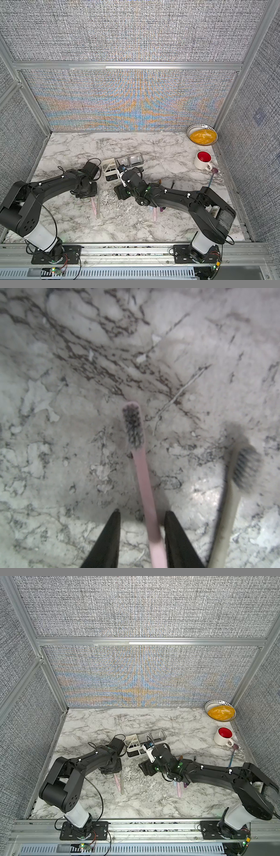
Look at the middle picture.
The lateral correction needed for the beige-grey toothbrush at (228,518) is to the right.
